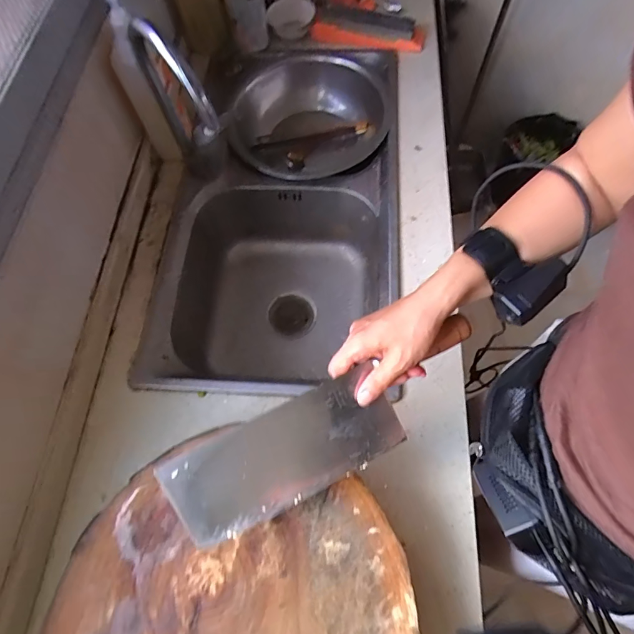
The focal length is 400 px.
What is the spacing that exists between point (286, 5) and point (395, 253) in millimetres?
648

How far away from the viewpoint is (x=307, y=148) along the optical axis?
2.921 ft

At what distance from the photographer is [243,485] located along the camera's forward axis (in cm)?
38.9

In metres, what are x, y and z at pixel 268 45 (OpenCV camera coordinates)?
(-0.108, -0.605, 0.900)

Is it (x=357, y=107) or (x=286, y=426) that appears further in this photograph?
(x=357, y=107)

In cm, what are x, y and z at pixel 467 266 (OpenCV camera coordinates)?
(13.6, -4.5, 36.3)

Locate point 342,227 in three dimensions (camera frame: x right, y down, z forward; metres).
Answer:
(0.055, -0.192, 0.863)

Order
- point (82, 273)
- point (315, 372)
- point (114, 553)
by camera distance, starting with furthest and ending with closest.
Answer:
point (315, 372) → point (82, 273) → point (114, 553)

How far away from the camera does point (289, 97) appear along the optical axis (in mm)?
889

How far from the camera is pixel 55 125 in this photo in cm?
52.5

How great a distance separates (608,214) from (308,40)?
77.3 cm

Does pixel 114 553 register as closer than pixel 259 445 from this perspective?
No

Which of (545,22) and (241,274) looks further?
(545,22)

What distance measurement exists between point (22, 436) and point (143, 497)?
1.028 feet

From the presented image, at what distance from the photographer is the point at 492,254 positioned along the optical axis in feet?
1.188

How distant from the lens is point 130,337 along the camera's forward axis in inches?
25.25

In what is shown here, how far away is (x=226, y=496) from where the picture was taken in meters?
0.387

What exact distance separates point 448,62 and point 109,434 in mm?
1306

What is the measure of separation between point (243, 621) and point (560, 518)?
0.320m

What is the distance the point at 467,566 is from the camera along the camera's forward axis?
1.629ft

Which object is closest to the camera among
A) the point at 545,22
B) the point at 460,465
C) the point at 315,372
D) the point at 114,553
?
the point at 114,553

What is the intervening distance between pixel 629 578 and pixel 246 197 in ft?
2.443

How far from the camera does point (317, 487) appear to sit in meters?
0.400
